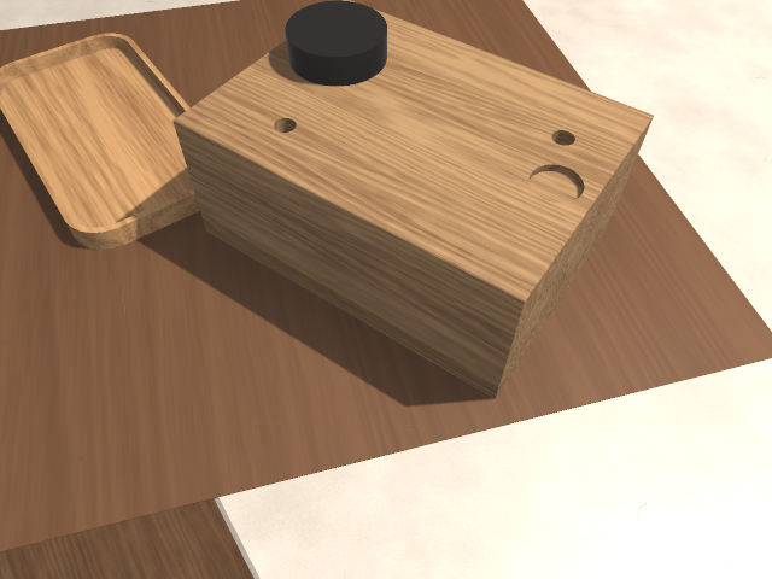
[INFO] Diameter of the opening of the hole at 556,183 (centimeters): 2.4 centimetres
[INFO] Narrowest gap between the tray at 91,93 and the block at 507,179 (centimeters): 1.0 centimetres
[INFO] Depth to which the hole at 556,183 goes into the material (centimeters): 0.4 centimetres
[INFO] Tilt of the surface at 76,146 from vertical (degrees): 90 deg
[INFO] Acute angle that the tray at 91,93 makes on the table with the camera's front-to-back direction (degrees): 37 deg
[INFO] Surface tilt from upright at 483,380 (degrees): 0 deg
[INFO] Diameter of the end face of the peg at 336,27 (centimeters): 5.2 centimetres
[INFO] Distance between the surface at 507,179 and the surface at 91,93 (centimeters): 30.9 centimetres
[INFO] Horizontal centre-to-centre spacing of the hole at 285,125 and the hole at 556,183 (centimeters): 12.9 centimetres
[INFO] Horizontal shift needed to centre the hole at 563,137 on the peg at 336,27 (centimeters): 12.6 centimetres
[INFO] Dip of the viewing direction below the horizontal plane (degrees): 53 deg
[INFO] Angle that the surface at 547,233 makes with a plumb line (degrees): 90 deg
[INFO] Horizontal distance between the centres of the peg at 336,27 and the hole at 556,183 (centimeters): 13.8 centimetres
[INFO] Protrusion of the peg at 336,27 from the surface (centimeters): 1.7 centimetres
